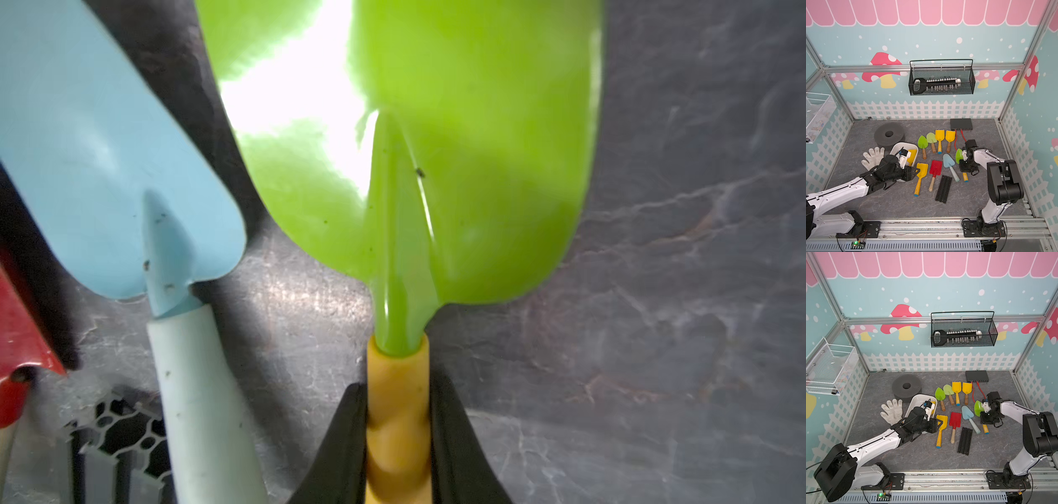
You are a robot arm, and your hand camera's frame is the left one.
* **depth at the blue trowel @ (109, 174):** 3.6 inches.
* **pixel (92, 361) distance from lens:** 4.9 inches.
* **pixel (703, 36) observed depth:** 2.4 inches.
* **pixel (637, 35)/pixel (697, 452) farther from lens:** Pixel (697, 452).
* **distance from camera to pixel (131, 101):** 3.0 inches.
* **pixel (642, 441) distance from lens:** 3.7 inches.
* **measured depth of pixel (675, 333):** 3.2 inches.
